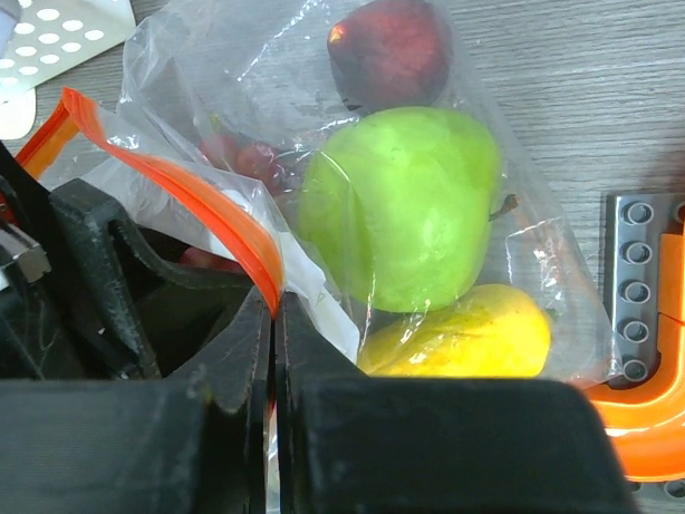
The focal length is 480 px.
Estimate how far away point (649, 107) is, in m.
0.197
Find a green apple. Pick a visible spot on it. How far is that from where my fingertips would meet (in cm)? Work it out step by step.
Where the fingertips would meet: at (272, 302), depth ≈ 14.9 cm
Green apple: at (403, 173), depth ≈ 16.2 cm
Ahead = object depth - fingertip depth = 16.2 - 14.9 = 1.3 cm
Right of the fingertips ≈ 4.3 cm
Down from the fingertips ≈ -4.2 cm
Straight-line distance = √(ahead² + right² + down²) = √(1.3² + 4.3² + (-4.2)²) = 6.1 cm
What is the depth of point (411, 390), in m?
0.035
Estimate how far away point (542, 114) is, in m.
0.209
